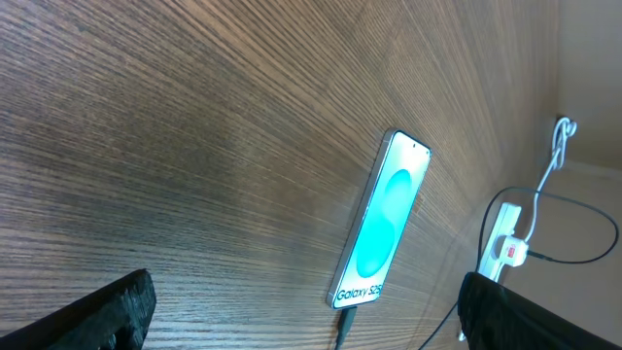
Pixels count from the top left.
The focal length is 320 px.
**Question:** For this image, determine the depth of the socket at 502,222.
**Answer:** 575 mm.

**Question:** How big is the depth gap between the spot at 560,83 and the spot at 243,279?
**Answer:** 451 mm.

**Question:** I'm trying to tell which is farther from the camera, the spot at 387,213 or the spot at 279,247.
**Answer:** The spot at 387,213.

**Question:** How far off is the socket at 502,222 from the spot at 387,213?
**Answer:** 437 mm.

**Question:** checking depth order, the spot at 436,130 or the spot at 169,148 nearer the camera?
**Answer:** The spot at 169,148.

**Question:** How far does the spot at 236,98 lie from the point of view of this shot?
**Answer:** 142 mm.

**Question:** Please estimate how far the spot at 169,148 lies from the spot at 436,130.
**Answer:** 245 mm.

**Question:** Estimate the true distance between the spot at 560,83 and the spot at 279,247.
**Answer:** 719 mm.

